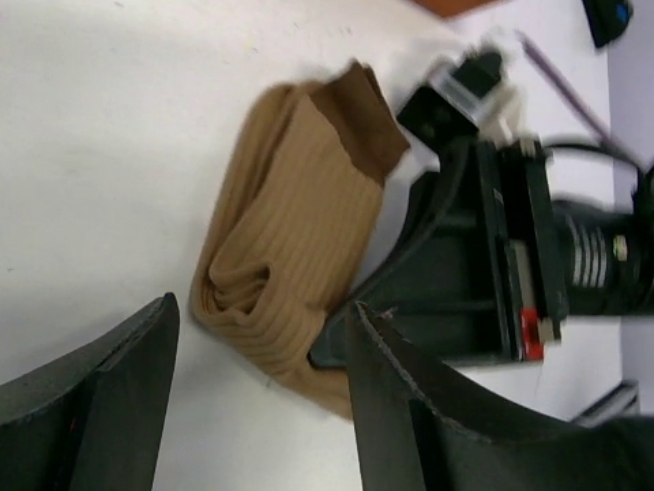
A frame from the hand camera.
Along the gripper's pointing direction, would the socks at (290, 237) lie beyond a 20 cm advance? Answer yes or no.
No.

